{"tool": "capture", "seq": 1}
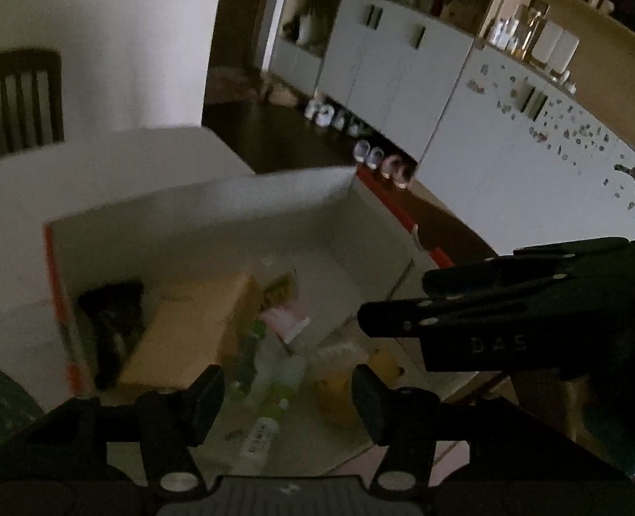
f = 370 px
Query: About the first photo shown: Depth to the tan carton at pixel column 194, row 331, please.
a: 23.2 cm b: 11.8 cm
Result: a
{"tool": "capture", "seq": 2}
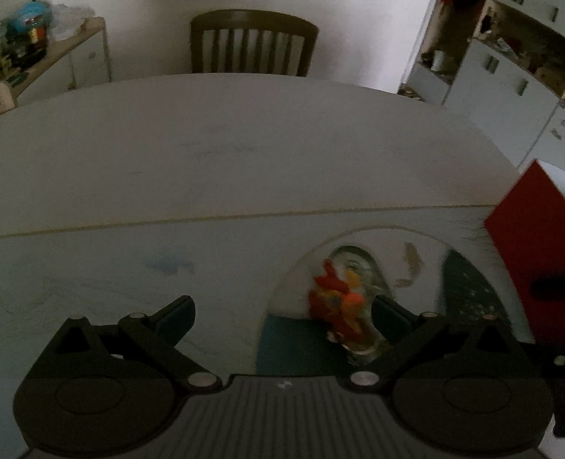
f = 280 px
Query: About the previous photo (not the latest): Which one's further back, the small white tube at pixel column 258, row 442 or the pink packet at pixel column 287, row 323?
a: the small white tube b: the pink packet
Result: b
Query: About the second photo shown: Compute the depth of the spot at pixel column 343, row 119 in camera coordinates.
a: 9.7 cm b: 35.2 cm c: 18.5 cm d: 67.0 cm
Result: b
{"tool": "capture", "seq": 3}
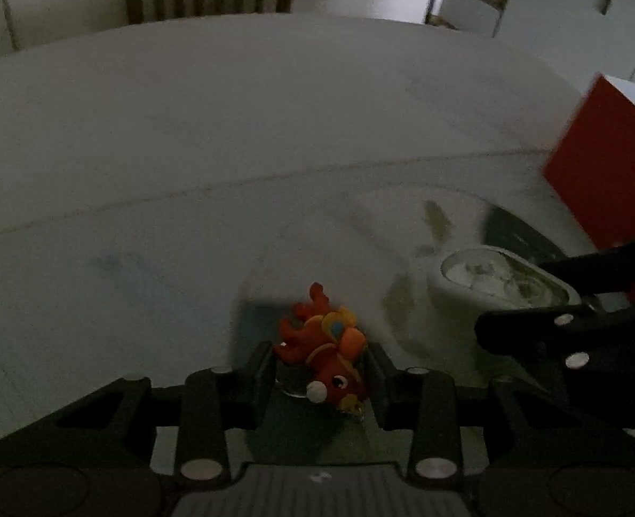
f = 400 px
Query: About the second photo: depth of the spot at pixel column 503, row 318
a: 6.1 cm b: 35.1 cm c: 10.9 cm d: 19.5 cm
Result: d
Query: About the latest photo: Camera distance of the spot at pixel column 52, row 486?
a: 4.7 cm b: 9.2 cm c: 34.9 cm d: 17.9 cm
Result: a
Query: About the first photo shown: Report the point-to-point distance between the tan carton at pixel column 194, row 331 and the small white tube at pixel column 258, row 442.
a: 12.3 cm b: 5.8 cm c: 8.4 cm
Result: c
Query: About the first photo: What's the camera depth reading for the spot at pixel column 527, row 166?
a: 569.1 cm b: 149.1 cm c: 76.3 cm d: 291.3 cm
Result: b
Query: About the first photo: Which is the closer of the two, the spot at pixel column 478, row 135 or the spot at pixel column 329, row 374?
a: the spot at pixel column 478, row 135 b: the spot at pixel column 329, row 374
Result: b
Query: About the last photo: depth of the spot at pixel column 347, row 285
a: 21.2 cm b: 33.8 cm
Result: a
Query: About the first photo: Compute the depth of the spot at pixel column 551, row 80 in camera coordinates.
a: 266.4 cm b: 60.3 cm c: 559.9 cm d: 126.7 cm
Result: d
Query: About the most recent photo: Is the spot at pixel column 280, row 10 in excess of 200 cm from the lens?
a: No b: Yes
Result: a
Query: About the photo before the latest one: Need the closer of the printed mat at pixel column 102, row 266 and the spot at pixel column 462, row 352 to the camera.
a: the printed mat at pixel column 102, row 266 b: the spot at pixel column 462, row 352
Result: b
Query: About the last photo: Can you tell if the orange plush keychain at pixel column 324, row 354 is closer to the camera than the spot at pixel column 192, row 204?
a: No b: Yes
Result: b
